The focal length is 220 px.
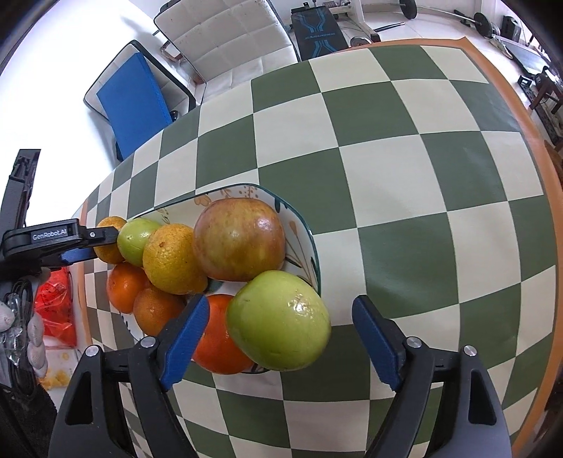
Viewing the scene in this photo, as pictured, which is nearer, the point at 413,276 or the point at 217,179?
the point at 413,276

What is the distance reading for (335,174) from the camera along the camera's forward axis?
0.572ft

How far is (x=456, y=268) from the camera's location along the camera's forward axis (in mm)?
129

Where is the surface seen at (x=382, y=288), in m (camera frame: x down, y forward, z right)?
(0.037, 0.150, 0.079)

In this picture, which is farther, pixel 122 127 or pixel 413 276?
pixel 122 127

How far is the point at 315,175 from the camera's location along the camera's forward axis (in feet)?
0.593

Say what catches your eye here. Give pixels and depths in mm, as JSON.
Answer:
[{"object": "green apple", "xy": [278, 321], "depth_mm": 96}, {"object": "checkered tablecloth", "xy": [405, 176], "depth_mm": 153}]

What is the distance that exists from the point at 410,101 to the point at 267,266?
0.677 ft

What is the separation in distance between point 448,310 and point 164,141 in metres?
0.395

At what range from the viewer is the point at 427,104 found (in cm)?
14.7

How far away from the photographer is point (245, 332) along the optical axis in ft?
0.325

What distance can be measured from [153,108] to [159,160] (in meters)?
0.584

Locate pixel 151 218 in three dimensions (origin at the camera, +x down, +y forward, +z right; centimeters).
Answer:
(-2.4, 21.9, -14.8)

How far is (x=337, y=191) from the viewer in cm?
17.2

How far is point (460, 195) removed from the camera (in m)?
0.132

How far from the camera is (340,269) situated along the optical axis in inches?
6.45

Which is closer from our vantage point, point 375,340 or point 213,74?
point 375,340

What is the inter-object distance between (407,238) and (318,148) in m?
0.110
